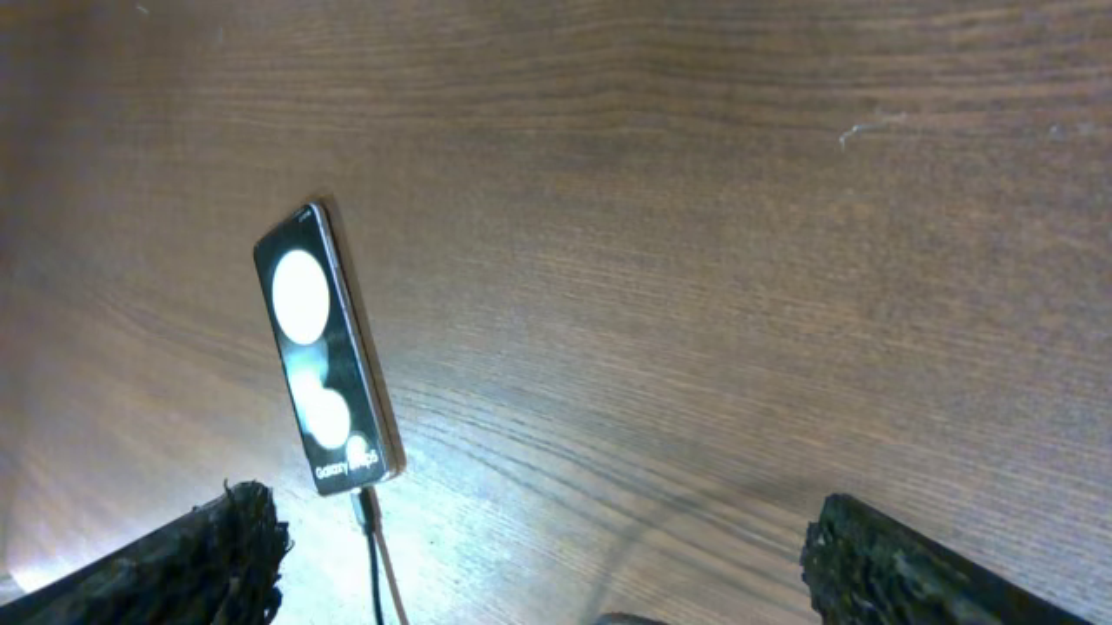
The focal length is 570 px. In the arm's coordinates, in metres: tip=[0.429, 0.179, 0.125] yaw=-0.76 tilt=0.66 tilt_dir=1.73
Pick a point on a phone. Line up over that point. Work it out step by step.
Phone: at (327, 375)
Spot straight below the gripper: (742, 394)
Error right in the image: about -0.232 m
Error up in the image: about -0.013 m, after correcting for the viewing angle (in raw pixels, the point is above the landing spot)
Image right, in the arm's axes = (cos(yaw), sin(yaw)) = (cos(-0.76), sin(-0.76)) = (0.725, -0.689)
Image up, in the arm's axes = (-sin(yaw), cos(yaw)) = (0.689, 0.725)
Move = error right * image right + error up * image up = -0.232 * (0.725, -0.689) + (-0.013) * (0.689, 0.725) = (-0.177, 0.150) m
Goal = tip + move = (0.429, 0.179) + (-0.177, 0.150) = (0.252, 0.329) m
Length of the move = sqrt((-0.177)^2 + 0.150^2) = 0.232 m
Lined up before moving (within 0.02 m)? 0.232 >= 0.02, so no
